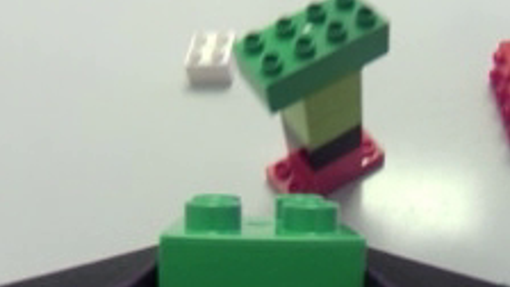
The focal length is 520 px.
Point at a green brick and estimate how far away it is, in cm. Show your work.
Position in the image: (319, 42)
Edges: (249, 78), (378, 14)
Apparent size = sqrt((378 - 249)^2 + (78 - 14)^2) = 144 px
Actual size: about 6.2 cm
Depth = focal length * actual size / apparent size = 520 * 6.2 / 144 = 22.4 cm
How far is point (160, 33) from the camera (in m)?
0.407
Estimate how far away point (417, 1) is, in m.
0.380
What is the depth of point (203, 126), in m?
0.336
